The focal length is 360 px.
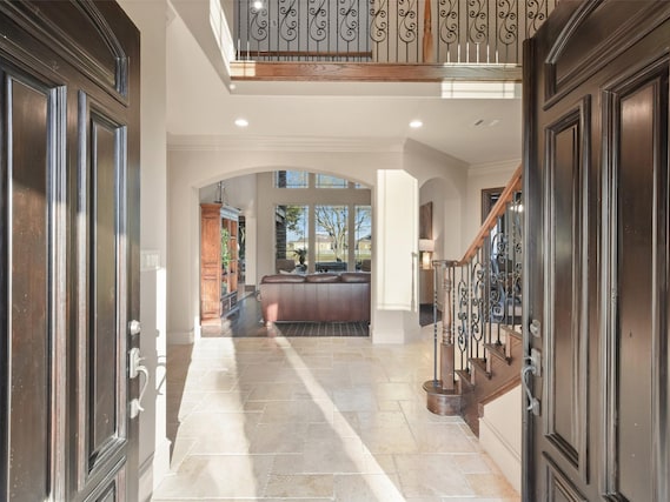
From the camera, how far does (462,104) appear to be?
3833 millimetres

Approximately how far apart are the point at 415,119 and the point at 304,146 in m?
1.66

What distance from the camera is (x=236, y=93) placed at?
3.66 meters

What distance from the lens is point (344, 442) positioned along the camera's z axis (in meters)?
2.53

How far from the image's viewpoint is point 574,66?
1013 mm

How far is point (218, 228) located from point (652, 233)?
621 cm

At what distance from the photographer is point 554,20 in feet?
3.63

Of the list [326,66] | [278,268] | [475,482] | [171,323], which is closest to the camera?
[475,482]

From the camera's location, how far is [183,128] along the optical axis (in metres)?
4.70

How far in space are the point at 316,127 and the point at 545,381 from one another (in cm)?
416

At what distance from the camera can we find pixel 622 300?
841mm

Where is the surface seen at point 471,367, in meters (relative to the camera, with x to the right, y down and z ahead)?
(1.08, 0.92, 2.86)

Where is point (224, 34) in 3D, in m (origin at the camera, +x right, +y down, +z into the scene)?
(-1.00, -1.95, 3.24)

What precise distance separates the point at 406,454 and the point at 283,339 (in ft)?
10.3

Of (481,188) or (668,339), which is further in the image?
(481,188)

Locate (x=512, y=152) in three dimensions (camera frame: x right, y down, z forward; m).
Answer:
(2.74, -1.52, 5.57)

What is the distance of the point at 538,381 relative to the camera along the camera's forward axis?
3.89ft

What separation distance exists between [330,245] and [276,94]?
736cm

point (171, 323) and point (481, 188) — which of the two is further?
point (481, 188)

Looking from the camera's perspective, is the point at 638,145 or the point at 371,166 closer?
the point at 638,145

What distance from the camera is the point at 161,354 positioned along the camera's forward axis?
220 centimetres

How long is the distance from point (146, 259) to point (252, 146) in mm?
3584

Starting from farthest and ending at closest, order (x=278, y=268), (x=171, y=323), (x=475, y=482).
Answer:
(x=278, y=268)
(x=171, y=323)
(x=475, y=482)
